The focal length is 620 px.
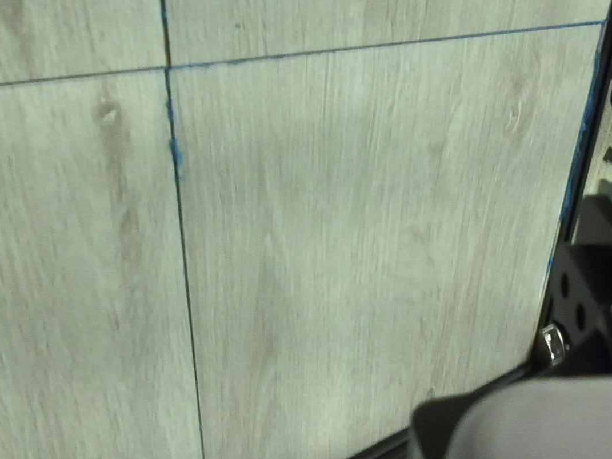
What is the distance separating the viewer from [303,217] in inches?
13.10

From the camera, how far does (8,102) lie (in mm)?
238

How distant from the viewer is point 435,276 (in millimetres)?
415

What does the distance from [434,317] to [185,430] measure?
0.19 meters

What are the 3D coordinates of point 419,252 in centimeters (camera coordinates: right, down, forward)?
(7.4, 1.5, 39.6)

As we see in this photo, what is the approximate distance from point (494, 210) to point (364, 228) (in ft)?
0.38

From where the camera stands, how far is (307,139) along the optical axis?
0.31 m

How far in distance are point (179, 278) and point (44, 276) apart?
0.06 meters

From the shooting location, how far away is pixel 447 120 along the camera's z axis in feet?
1.18

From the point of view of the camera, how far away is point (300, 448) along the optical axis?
412mm

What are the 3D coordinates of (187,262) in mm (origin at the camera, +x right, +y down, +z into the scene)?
(-57, 16, 307)

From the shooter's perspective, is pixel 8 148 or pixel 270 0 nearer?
pixel 8 148

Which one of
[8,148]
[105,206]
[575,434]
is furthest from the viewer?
[105,206]

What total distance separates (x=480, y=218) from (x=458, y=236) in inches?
0.86

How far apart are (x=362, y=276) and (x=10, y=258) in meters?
0.19

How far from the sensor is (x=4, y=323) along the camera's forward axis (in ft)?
0.89

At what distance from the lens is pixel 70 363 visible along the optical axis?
0.969 ft

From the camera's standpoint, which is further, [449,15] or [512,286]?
[512,286]

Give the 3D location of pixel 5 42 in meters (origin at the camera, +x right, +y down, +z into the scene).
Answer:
(-0.105, -0.066, 0.231)

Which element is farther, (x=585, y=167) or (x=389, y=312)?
(x=585, y=167)

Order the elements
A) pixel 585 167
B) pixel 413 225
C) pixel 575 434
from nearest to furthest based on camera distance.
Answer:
pixel 575 434 < pixel 413 225 < pixel 585 167

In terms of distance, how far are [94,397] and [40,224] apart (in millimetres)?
96

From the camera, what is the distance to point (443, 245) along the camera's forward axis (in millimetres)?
407
